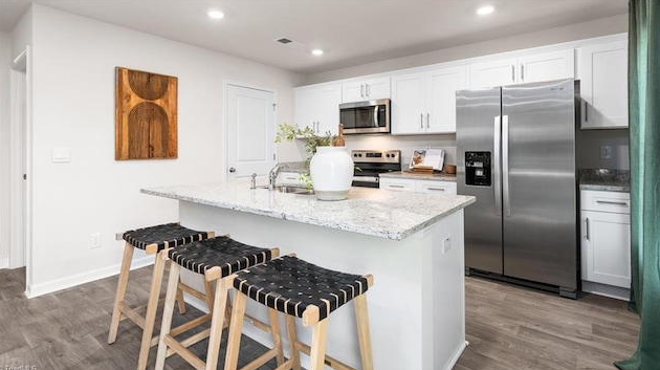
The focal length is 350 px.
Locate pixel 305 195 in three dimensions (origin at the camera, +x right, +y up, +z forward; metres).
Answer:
(-0.15, -0.07, 2.20)

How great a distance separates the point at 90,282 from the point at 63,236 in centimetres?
49

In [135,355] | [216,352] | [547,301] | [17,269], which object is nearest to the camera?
[216,352]

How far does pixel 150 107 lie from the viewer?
11.9 feet

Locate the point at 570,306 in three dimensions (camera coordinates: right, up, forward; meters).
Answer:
(1.85, -0.94, 2.69)

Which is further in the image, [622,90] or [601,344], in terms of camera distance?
[622,90]

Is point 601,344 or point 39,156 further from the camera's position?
point 39,156

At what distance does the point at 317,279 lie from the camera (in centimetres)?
144

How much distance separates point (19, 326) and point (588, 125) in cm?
474

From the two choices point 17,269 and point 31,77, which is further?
point 17,269

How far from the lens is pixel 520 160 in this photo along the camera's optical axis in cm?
302

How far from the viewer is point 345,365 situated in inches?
64.6

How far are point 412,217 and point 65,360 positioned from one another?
2.14 m

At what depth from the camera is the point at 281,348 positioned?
1.87 meters

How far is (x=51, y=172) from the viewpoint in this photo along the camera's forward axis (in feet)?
10.0

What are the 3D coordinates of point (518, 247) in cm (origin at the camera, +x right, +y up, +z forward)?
(165, -55, 307)

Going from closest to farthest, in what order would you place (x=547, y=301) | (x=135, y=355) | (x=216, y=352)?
1. (x=216, y=352)
2. (x=135, y=355)
3. (x=547, y=301)

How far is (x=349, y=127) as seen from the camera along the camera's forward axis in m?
4.68

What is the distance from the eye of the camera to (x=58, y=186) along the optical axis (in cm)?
310

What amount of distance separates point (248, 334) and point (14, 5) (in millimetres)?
3334

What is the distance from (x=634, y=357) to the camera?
1.83m

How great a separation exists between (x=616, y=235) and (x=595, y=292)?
54 centimetres

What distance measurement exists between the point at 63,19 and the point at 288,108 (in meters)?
2.84
